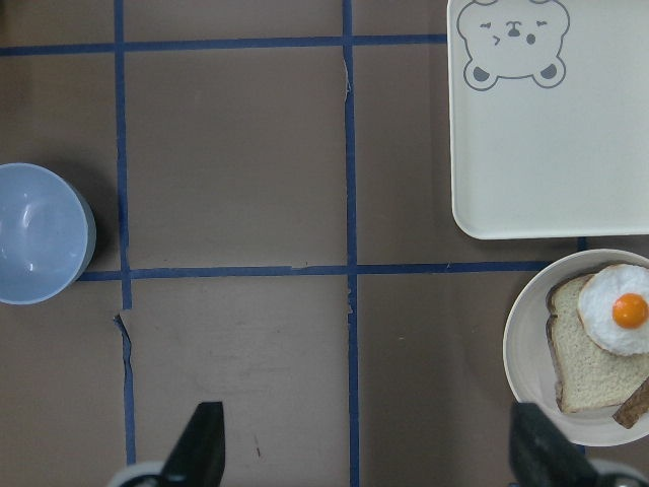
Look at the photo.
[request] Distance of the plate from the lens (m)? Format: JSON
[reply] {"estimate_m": 0.482}
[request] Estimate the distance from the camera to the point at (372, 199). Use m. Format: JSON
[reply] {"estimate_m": 0.490}
